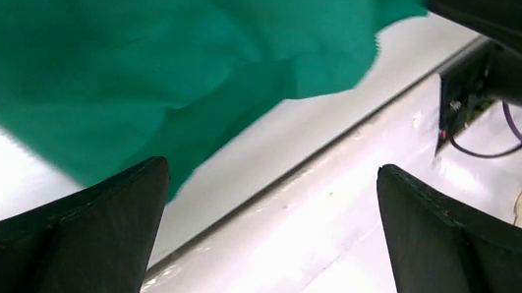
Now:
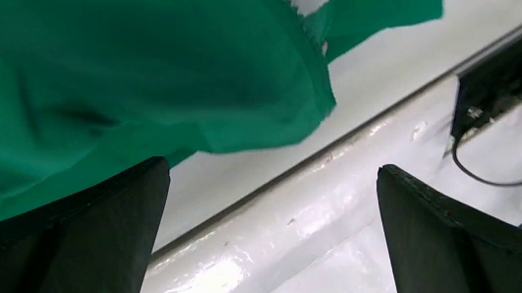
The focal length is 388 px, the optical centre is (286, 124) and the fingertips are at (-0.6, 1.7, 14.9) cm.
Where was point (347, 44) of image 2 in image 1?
[376, 26]
